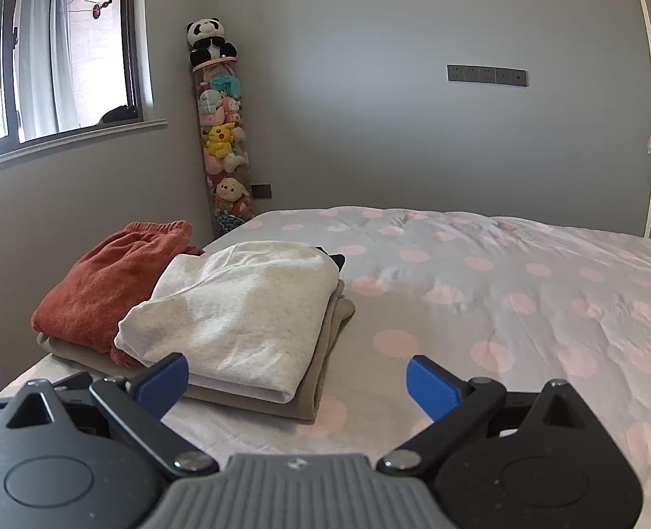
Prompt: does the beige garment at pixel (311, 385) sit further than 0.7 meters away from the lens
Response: No

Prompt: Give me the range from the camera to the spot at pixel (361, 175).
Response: Roughly 1.981 meters.

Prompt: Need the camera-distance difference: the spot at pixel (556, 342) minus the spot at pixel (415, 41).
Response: Something like -1.084 meters.

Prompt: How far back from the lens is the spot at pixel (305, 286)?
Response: Roughly 0.498 meters.

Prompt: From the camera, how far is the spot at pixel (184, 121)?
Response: Maybe 1.870 meters.

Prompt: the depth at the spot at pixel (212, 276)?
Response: About 0.494 meters.

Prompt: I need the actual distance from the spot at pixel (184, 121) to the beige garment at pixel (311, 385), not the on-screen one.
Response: Approximately 1.938 meters.

